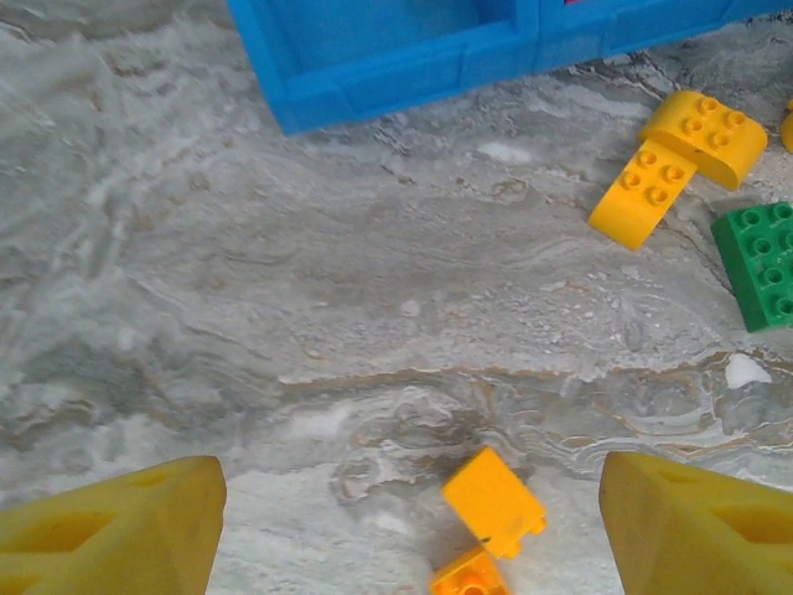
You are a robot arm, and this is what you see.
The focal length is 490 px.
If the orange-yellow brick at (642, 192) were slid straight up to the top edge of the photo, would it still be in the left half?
No
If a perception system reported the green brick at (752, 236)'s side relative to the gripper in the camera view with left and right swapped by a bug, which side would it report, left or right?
Left
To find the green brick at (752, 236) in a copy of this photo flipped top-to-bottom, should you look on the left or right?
Right
